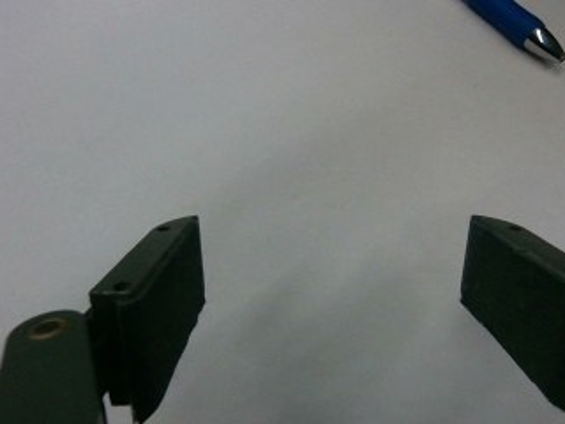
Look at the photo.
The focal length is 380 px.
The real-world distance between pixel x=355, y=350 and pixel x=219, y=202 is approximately 7.3 cm.
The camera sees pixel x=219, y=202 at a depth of 14.9 cm.
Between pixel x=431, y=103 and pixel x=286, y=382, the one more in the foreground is pixel x=286, y=382.
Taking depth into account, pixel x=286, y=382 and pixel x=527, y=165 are 11.5 cm apart.
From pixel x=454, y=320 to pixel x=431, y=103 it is 8.9 cm.
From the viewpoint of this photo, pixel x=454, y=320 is 11.6 cm away.
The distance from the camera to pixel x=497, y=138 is 14.4 cm.
